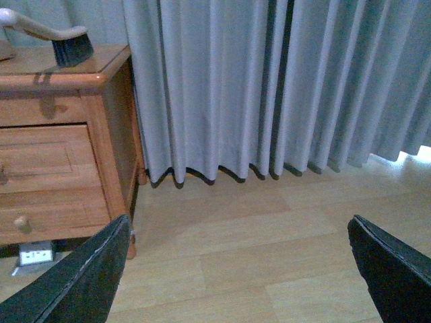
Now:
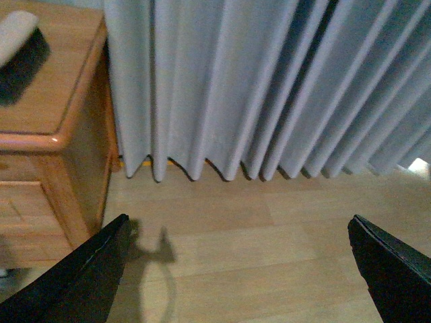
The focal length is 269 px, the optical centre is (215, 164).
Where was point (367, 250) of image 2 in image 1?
on the gripper
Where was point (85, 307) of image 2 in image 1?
on the gripper
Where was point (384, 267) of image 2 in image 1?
on the gripper
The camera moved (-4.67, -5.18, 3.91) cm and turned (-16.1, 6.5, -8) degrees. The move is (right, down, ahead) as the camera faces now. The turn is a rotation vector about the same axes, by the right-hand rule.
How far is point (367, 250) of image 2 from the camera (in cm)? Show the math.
In image 1: it moves with the camera, so can't triangulate
Estimated depth ≈ 9.0 cm
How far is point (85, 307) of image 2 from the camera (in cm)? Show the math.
In image 1: it moves with the camera, so can't triangulate
Estimated depth ≈ 6.9 cm
